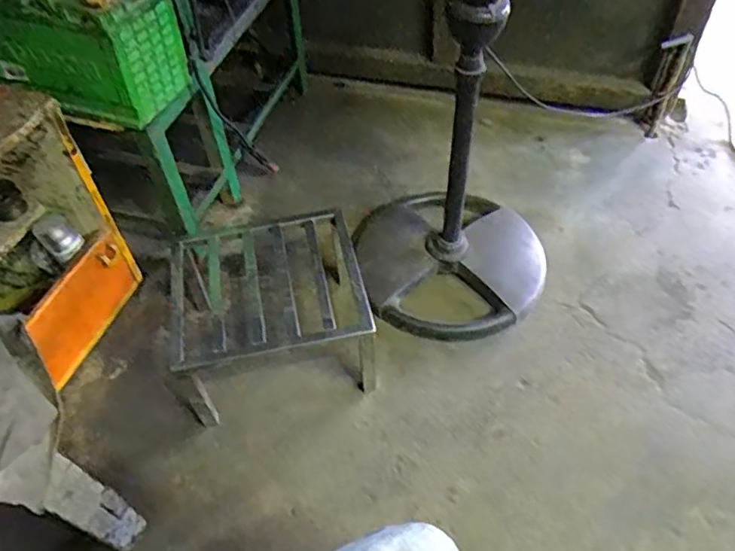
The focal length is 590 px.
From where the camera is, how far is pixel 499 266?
125.9 centimetres

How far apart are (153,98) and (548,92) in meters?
1.172

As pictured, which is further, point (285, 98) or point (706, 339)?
point (285, 98)

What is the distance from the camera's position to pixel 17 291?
127.1cm

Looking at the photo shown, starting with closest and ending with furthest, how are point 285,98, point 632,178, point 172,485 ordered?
point 172,485
point 632,178
point 285,98

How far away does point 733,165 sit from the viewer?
4.976 ft

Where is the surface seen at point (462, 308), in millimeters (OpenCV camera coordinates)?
(197, 70, 1236)

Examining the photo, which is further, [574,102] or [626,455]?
[574,102]

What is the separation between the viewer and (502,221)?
52.60 inches

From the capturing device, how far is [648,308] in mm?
1255

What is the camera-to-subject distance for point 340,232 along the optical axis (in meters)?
1.166

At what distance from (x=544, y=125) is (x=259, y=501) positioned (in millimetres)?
1223

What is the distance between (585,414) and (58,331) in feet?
3.298

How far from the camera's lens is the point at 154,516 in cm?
101.9

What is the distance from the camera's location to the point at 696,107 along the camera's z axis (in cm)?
163.0

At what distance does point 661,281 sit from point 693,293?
6.6cm

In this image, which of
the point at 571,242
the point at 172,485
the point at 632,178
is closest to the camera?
the point at 172,485

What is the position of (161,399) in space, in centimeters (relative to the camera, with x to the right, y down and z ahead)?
(-40.2, 24.2, 115.9)

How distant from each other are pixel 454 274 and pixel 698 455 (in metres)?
0.552

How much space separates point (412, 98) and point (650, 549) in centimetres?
116.5

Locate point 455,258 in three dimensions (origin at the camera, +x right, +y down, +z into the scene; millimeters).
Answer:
(187, -36, 1269)

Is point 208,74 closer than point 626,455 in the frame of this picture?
No

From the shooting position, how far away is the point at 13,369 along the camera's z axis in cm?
65.1
